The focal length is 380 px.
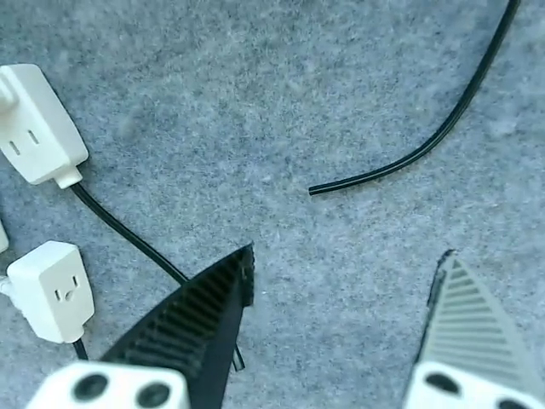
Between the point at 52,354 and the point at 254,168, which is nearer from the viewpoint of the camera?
the point at 254,168

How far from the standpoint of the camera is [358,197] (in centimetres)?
17.3

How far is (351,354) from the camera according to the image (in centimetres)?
20.5

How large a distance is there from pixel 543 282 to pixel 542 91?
0.088 metres

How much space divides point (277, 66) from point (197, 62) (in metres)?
0.034

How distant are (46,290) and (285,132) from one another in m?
0.138

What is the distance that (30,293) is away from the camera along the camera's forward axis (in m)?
0.186

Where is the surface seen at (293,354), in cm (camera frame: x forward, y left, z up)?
(21.1, -1.1, -8.1)

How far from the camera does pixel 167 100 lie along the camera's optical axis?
17.1 centimetres

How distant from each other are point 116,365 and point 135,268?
0.436 ft

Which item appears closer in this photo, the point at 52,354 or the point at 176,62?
the point at 176,62

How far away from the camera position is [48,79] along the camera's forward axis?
0.572 ft

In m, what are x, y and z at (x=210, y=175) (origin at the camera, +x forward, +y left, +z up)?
(0.180, 0.029, 0.015)

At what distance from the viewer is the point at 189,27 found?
159mm

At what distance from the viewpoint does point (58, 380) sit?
7.3 centimetres

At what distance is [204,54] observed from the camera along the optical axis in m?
0.161

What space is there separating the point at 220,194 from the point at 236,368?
104mm

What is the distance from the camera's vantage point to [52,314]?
0.636ft

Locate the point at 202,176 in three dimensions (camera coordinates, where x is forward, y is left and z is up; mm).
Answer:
(181, 33, 14)
